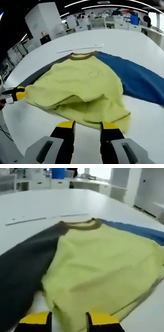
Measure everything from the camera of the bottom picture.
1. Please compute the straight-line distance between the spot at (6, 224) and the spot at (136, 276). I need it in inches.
around 14.3 inches
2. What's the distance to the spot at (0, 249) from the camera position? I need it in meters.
around 0.218 meters
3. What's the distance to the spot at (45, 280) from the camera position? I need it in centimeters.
around 17.2 centimeters
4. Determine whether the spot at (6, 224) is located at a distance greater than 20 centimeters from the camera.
yes
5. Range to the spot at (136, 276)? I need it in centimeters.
around 20.9 centimeters
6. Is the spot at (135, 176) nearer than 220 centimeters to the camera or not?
no
